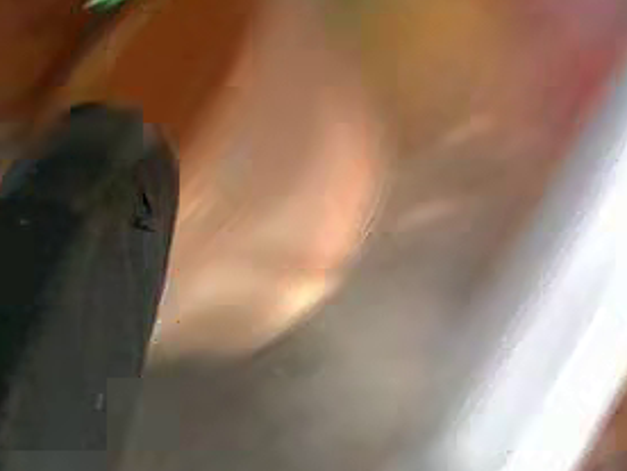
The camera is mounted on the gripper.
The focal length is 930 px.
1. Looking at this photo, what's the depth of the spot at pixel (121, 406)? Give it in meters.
about 0.084 meters
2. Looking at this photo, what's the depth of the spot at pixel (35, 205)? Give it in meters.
about 0.077 meters
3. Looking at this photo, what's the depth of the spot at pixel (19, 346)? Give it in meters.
about 0.064 meters
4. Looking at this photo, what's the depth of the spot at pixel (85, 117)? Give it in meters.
about 0.094 meters
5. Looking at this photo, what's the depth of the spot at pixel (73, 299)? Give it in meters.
about 0.072 meters
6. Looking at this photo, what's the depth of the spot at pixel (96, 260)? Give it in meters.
about 0.075 meters
